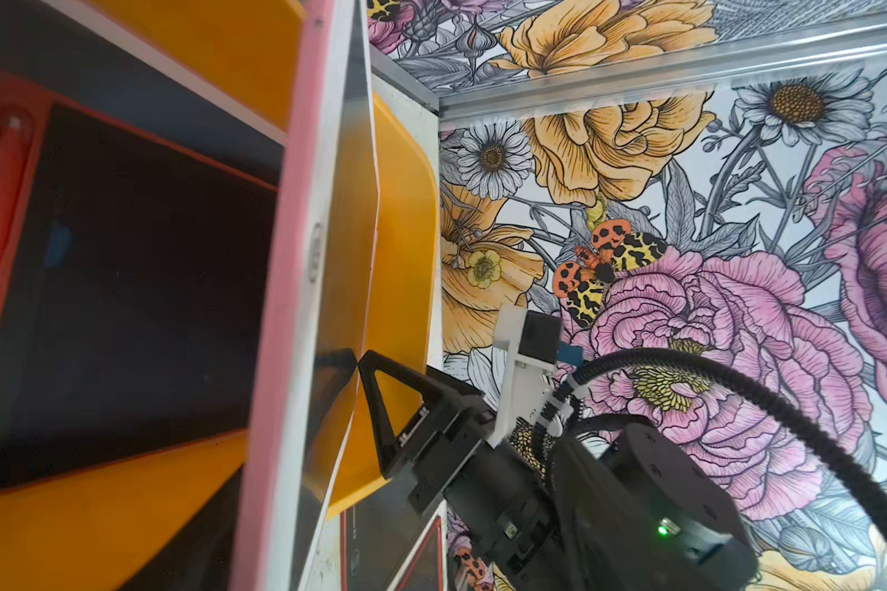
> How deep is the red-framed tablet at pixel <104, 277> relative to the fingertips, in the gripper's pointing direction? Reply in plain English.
Along where the gripper points, the separation between its tips and the red-framed tablet at pixel <104, 277> is 3.1 inches.
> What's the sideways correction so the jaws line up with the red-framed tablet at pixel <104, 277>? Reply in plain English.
For the fingers to line up with the red-framed tablet at pixel <104, 277>, the hand should shift 5.5 inches left.
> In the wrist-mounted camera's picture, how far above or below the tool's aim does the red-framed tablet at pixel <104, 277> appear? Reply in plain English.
Viewed through the wrist-mounted camera, the red-framed tablet at pixel <104, 277> is displaced vertically from the gripper's boresight by 0.2 inches up.
